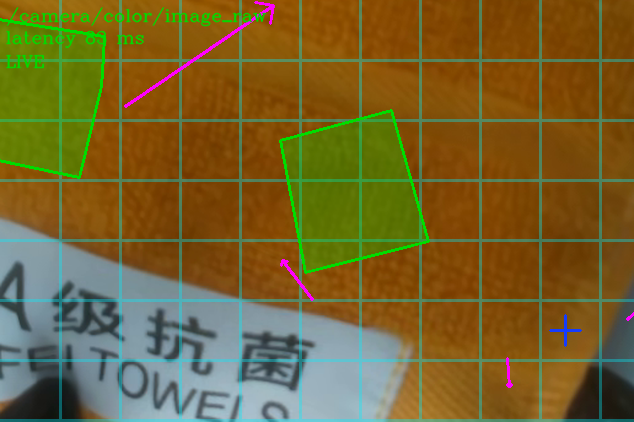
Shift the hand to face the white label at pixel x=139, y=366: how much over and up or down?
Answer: 24 mm to the left / 18 mm up
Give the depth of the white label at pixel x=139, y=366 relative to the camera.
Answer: 103 mm
